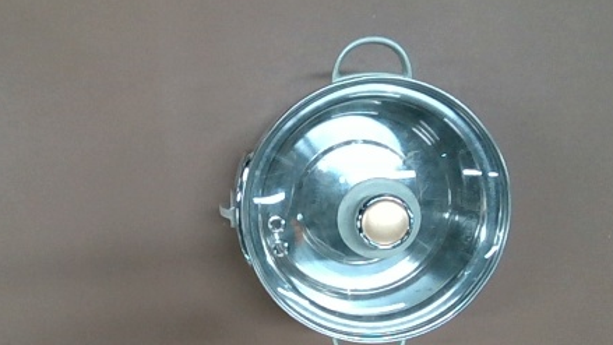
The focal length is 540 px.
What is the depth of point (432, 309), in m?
0.508
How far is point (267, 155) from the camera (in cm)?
48.7
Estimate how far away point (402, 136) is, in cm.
54.9
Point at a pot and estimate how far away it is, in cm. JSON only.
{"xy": [373, 226], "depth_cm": 43.3}
